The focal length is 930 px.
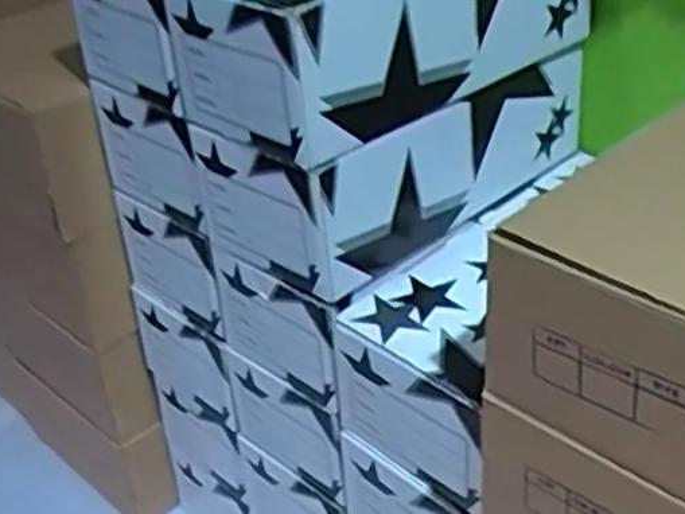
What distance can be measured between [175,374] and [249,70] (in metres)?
0.363

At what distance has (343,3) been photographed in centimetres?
49.5

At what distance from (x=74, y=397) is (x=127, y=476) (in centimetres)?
9.1

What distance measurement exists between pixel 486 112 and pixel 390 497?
0.265 meters

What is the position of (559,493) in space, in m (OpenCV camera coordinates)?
(0.111, 0.121, 0.480)

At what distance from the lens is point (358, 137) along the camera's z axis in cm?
54.1

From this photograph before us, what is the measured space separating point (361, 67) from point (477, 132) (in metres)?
0.133

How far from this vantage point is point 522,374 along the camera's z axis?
0.459 metres

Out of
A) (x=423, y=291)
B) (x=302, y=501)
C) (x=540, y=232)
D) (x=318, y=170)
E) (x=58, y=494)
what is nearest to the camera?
(x=540, y=232)

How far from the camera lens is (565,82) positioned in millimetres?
677

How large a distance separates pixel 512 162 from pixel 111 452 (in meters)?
0.477

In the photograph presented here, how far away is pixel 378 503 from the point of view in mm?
637

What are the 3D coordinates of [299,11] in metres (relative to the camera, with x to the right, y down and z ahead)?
(-0.022, -0.126, 0.477)

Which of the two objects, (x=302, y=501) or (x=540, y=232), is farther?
(x=302, y=501)

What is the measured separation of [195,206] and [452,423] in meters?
0.235

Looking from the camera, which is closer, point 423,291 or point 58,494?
point 423,291

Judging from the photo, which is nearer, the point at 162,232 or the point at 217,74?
the point at 217,74

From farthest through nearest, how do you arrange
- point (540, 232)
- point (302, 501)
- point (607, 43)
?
point (302, 501)
point (607, 43)
point (540, 232)

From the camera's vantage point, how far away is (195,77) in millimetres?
565

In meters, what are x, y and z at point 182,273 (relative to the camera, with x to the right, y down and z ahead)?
(-0.122, 0.013, 0.707)

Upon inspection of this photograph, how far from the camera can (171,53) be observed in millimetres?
574

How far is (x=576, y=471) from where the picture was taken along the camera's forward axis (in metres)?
0.466

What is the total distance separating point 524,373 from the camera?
45.7 centimetres
